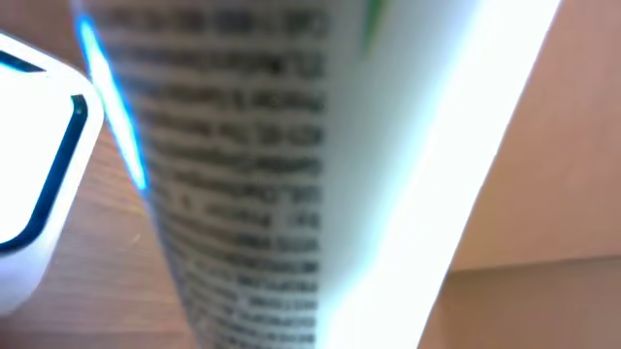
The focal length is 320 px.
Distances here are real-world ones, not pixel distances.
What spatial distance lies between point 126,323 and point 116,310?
11mm

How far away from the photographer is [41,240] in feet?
0.470

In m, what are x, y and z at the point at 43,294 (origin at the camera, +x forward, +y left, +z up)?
(0.186, 0.158, -0.072)

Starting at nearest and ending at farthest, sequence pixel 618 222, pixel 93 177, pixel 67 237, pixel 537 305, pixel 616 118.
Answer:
1. pixel 67 237
2. pixel 93 177
3. pixel 616 118
4. pixel 618 222
5. pixel 537 305

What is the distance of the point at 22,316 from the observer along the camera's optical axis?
177 mm

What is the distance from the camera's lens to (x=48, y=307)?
0.186 m

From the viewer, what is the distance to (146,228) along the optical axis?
0.245m

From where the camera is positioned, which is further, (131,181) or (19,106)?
(131,181)

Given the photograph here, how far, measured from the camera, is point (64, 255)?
0.654 ft

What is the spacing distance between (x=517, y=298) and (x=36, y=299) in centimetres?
73.8

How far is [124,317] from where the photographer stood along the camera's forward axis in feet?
0.705

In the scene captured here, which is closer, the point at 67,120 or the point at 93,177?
the point at 67,120

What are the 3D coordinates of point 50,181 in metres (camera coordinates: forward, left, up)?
(0.146, 0.121, -0.004)

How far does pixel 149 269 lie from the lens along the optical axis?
0.780 ft

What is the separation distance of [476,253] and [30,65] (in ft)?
2.138

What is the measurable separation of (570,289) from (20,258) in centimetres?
77.3

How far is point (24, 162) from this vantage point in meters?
0.139

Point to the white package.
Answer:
(290, 174)
